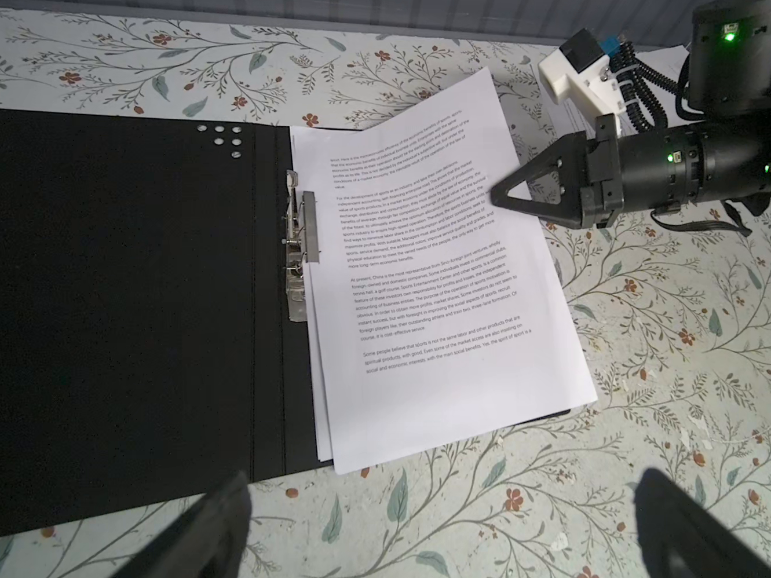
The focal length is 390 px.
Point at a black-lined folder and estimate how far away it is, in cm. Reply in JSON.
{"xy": [99, 362], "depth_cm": 26.5}
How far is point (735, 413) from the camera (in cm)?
39.0
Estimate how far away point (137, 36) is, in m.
0.41
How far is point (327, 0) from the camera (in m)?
0.51
